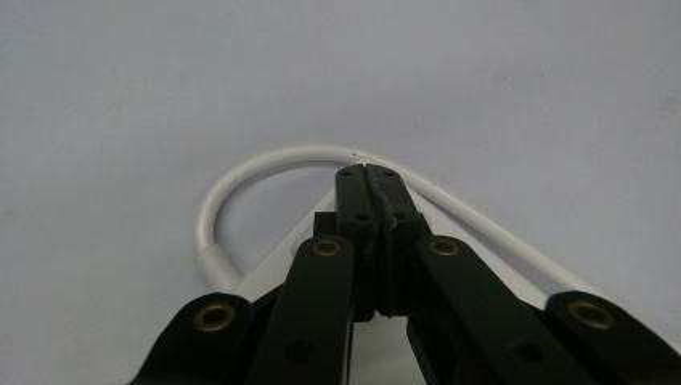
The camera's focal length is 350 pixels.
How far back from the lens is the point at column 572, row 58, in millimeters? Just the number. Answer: 169
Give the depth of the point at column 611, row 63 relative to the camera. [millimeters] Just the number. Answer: 169
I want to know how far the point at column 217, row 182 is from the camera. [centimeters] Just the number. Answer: 13.4
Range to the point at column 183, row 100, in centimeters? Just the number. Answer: 15.4
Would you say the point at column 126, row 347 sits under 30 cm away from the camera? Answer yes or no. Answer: yes
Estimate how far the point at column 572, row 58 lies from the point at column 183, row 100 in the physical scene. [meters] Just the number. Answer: 0.185
